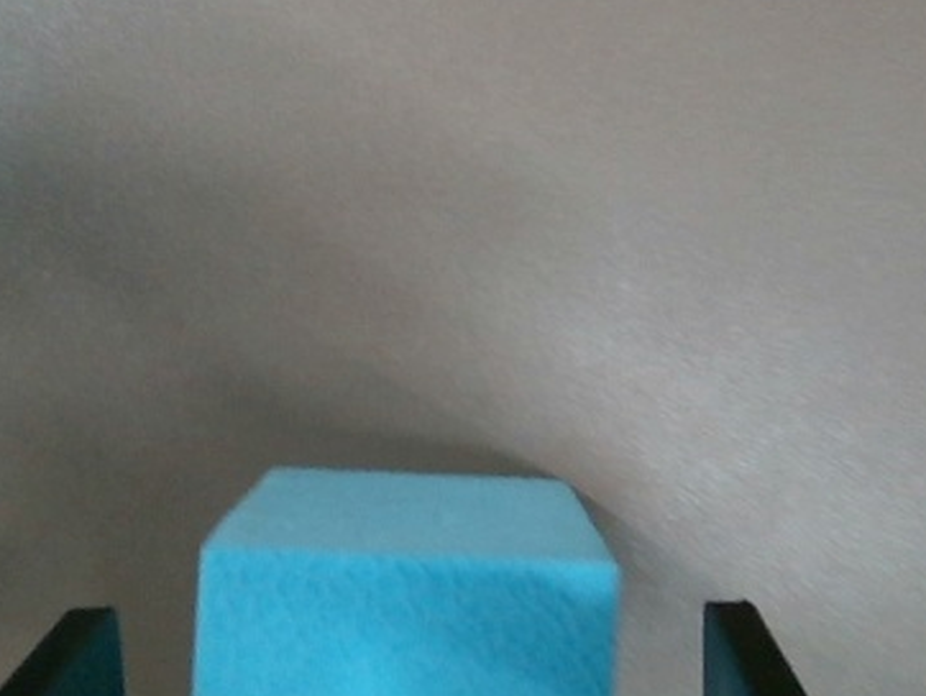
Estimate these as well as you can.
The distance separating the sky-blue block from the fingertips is 28 millimetres.
